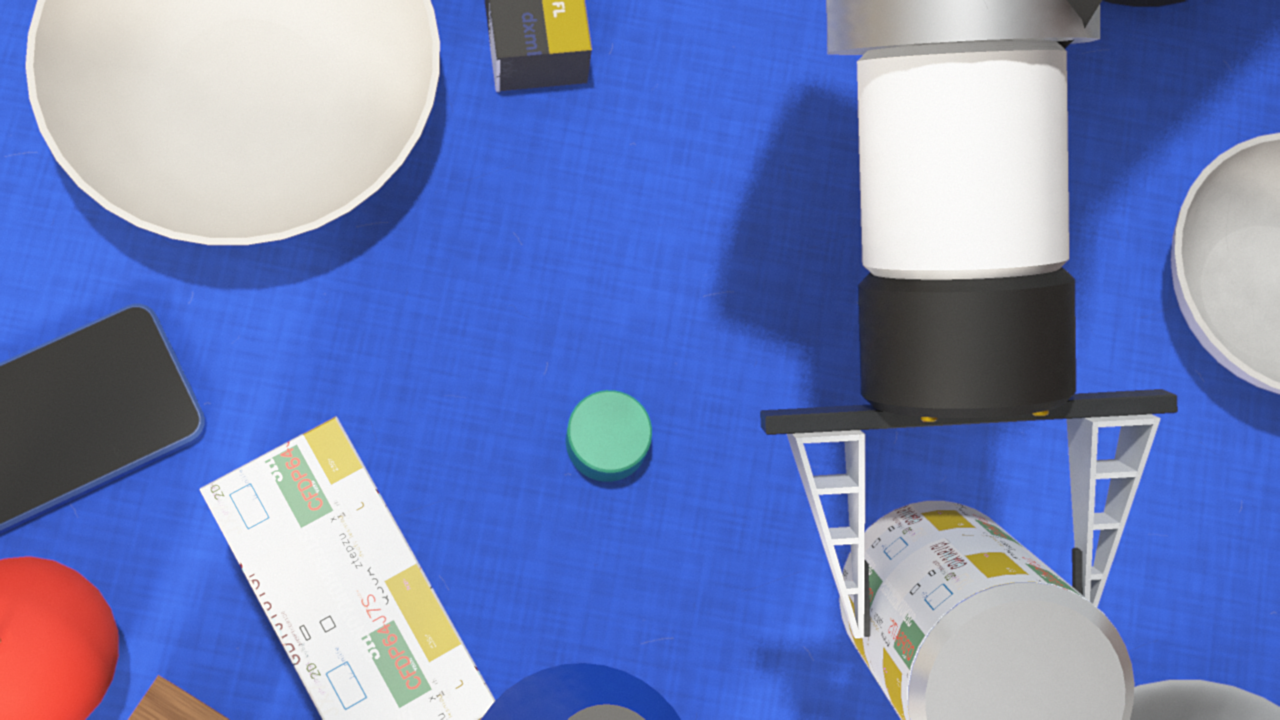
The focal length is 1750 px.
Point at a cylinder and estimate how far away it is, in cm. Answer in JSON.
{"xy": [608, 435], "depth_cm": 75.7}
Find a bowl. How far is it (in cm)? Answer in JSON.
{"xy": [231, 107], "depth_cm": 80.2}
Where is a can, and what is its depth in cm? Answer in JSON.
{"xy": [982, 625], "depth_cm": 49.5}
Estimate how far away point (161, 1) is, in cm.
80.6
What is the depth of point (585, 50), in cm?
79.0
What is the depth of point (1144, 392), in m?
0.553
